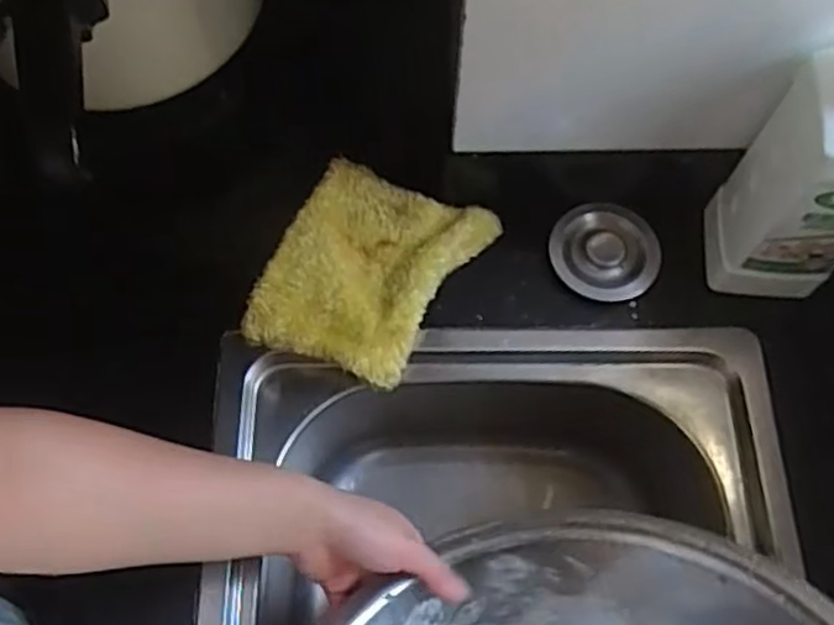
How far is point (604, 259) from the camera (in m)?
0.609
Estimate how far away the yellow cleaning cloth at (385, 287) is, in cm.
61.5
